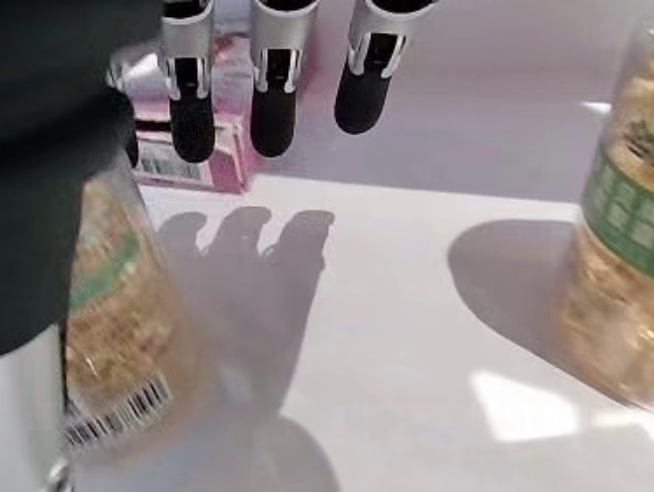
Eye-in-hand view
**Question:** dist pixel <408, 296> to the pink box @ <233, 161>?
**Answer:** 88 millimetres.

**Question:** is pixel <558, 410> behind pixel <408, 296> depth-wise
True or false?
**Answer:** False.

**Question:** Okay, pixel <583, 379> versus pixel <640, 228>: which one's closer to the camera?
**Answer:** Pixel <640, 228>.

**Question:** Can you measure pixel <460, 263> to pixel <583, 379>?
**Answer:** 51 millimetres.

**Question:** How far is the pink box @ <233, 161> from where the picture was taken?
**Answer:** 212 millimetres.

**Question:** So how far is pixel <133, 333> from pixel <471, 342>?
**Answer:** 94 millimetres.

**Question:** I want to know how far pixel <133, 333> is from the camera.
**Answer:** 121 millimetres.

**Question:** Find the depth of pixel <460, 263>.
**Answer:** 185 millimetres.

